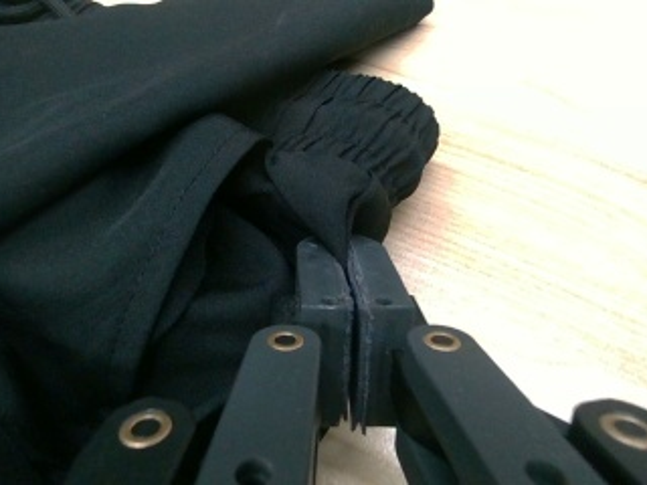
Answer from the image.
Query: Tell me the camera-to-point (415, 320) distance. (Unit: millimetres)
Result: about 79 mm
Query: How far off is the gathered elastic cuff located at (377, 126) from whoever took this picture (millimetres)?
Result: about 116 mm
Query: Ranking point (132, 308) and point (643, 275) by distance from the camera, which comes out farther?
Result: point (643, 275)
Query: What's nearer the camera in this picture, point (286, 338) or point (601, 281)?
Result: point (286, 338)
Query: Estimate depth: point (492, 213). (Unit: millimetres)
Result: about 143 mm
